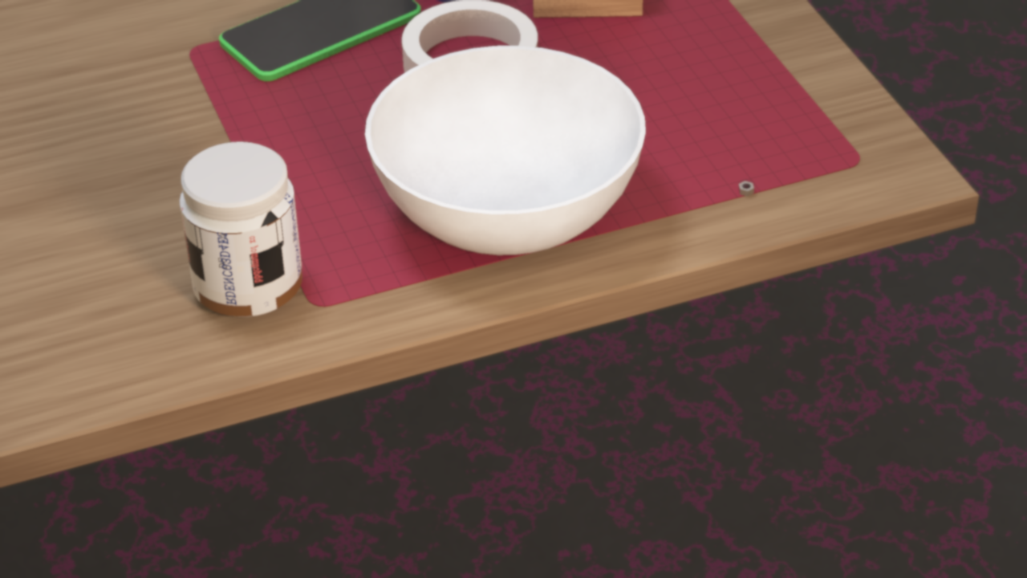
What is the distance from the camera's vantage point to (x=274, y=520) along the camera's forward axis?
234.3 centimetres

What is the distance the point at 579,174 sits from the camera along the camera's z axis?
1.488 metres

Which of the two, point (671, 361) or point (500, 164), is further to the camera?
point (671, 361)

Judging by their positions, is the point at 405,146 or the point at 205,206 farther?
the point at 405,146

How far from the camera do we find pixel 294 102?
157.8cm

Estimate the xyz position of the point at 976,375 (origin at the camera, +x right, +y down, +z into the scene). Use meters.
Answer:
(0.538, 0.100, 2.498)

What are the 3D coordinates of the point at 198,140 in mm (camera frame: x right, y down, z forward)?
(-227, -107, 1547)

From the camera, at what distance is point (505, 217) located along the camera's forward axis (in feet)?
4.465

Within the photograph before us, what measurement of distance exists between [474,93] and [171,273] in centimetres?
24.9

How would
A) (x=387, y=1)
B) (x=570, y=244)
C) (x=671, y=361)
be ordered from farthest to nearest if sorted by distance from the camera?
(x=671, y=361) > (x=387, y=1) > (x=570, y=244)

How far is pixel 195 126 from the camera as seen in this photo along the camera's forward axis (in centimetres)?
156.0

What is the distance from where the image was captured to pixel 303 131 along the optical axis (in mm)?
1551

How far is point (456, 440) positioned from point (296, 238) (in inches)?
41.91

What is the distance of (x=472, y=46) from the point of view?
1.628 m

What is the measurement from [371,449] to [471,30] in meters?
0.882

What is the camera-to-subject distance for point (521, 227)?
137.0 cm

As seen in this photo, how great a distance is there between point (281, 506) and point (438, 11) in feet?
2.902
